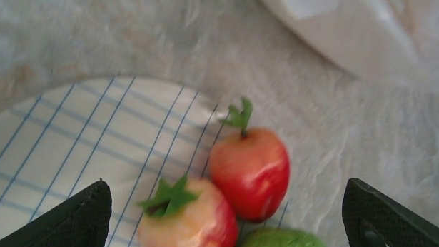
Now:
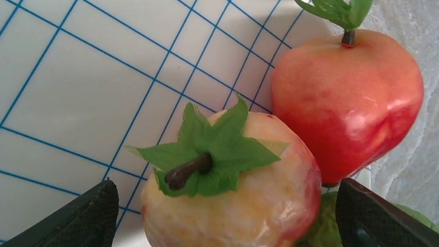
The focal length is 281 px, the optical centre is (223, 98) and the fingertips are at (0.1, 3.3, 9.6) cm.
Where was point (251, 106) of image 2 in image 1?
[200, 177]
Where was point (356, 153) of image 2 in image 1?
[251, 196]
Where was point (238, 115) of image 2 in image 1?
[183, 180]
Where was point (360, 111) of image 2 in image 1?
[248, 172]
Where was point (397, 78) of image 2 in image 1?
[266, 152]
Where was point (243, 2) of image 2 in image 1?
[191, 118]
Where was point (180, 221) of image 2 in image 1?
[155, 233]
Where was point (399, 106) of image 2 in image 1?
[270, 166]
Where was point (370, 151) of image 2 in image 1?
[261, 194]
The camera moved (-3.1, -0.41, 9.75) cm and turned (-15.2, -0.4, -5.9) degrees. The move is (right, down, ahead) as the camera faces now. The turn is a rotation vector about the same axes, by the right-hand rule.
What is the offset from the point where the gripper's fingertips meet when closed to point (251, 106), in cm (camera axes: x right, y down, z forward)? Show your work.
Match in image 1: (200, 177)
Lens distortion: small
Without the rotation = (200, 177) rotated by (15.2, 0.4, 5.9) degrees = (199, 98)
Disparity in x = 199 - 251 = -52 px
Pixels from centre = 199 - 223 = -24 px
Depth = (focal length × move right - pixels from centre × move ahead) / disparity = (281 × (-3.1) - (-24) × 9.75) / (-52) = (-871.1 - (-234)) / (-52) = -637.1 / (-52) = 12.3 cm
Right of the camera = (x - centre x) × depth / focal length = (251 - 223) × 12.3 / 281 = 1.2 cm
Down from the camera = (y - centre y) × depth / focal length = (106 - 98) × 12.3 / 281 = 0.4 cm
Offset = (right, down, depth) - fingertips = (1.2, 0.4, 12.3) - (0.1, 3.3, 9.6) = (1.1, -2.9, 2.7) cm
Between the fingers? no
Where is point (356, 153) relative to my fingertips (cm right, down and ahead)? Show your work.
Match in image 1: (251, 196)
Lens distortion: small
Without the rotation = (251, 196) rotated by (15.2, 0.4, 5.9) degrees = (245, 120)
Disparity in x = 245 - 356 = -111 px
Pixels from centre = 245 - 223 = 22 px
Depth = (focal length × move right - pixels from centre × move ahead) / disparity = (281 × (-3.1) - 22 × 9.75) / (-111) = (-871.1 - 214.5) / (-111) = -1085.6 / (-111) = 9.8 cm
Right of the camera = (x - centre x) × depth / focal length = (356 - 223) × 9.8 / 281 = 4.6 cm
Down from the camera = (y - centre y) × depth / focal length = (153 - 98) × 9.8 / 281 = 1.9 cm
Offset = (right, down, depth) - fingertips = (4.6, 1.9, 9.8) - (0.1, 3.3, 9.6) = (4.5, -1.4, 0.2) cm
Between the fingers? maybe
